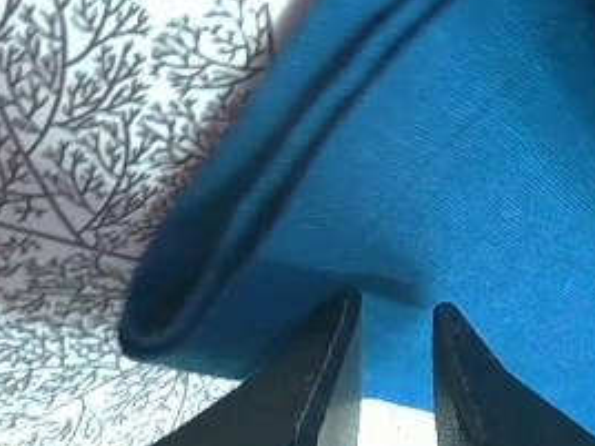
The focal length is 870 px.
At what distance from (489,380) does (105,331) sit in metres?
0.067

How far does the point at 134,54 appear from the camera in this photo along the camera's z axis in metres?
0.109

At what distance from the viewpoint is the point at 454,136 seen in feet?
0.423

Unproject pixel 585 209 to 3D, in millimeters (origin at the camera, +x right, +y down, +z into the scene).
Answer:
(50, -2, 149)

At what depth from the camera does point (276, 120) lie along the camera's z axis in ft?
0.394

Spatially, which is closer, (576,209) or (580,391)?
(576,209)

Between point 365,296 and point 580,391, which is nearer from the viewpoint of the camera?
point 365,296

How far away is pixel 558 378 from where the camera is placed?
0.607 ft

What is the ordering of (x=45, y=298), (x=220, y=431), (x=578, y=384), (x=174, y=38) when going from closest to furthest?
(x=220, y=431) → (x=174, y=38) → (x=45, y=298) → (x=578, y=384)

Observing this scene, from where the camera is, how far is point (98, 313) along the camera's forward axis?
138 millimetres

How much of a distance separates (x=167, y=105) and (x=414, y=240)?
0.048 meters

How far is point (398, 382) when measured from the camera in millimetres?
169

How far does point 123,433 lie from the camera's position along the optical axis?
15.9cm

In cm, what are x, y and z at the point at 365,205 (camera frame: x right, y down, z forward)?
(1.1, -0.3, 13.3)

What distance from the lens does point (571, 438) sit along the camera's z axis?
0.267ft

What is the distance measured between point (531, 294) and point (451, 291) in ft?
0.060

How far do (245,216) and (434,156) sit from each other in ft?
0.097

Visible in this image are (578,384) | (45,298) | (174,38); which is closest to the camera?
(174,38)

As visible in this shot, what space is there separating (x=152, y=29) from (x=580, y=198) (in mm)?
79

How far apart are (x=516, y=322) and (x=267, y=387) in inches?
3.17

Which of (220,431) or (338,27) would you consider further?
(338,27)

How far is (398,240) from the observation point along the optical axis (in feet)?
0.461

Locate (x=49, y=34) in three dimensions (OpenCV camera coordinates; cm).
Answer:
(-2.9, -2.2, 10.5)
